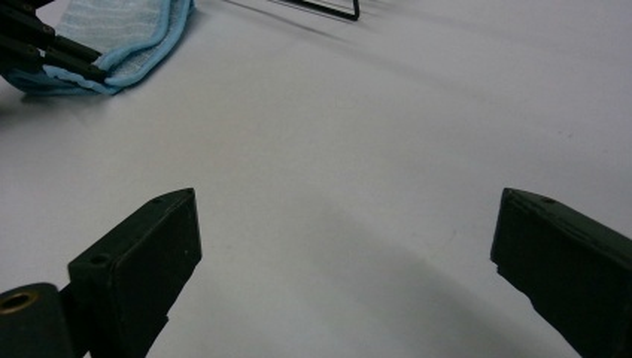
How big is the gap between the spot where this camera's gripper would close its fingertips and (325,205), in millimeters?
55

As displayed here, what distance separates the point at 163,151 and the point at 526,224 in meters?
0.212

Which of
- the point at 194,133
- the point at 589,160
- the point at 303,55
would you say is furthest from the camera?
the point at 303,55

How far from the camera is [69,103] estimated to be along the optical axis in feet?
0.944

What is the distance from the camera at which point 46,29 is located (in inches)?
10.25

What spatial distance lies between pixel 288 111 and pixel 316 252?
4.11 inches

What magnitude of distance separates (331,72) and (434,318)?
0.563 feet

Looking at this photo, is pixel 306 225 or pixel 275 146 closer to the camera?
pixel 306 225

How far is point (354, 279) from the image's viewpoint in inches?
5.54

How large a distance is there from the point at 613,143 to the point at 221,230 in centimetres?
19.7

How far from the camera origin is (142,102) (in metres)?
0.262

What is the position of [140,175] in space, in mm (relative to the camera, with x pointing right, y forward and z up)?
(-114, 211, 2)

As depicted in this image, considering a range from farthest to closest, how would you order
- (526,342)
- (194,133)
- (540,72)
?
(194,133) → (540,72) → (526,342)

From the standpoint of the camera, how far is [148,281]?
0.068 m

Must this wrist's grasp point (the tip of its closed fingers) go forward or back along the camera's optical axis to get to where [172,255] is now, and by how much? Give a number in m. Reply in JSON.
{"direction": "back", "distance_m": 0.035}

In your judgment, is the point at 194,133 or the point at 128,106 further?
the point at 128,106

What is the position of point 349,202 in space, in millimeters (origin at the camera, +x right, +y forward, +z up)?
(17, 165, -12)

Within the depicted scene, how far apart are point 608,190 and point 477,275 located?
71mm

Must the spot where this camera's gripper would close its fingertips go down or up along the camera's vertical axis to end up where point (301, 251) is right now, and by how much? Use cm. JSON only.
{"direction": "down", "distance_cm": 2.8}

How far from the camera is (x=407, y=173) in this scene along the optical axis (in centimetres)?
16.7

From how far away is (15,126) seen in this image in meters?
0.285

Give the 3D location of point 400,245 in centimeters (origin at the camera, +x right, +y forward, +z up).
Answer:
(3.8, 14.6, -3.0)

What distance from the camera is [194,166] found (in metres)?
0.204

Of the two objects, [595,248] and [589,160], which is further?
[589,160]

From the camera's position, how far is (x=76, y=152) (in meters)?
0.241

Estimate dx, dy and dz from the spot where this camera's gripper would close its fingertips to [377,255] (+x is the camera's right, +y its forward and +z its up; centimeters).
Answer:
(1.9, 3.3, -2.8)

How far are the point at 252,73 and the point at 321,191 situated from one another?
0.427ft
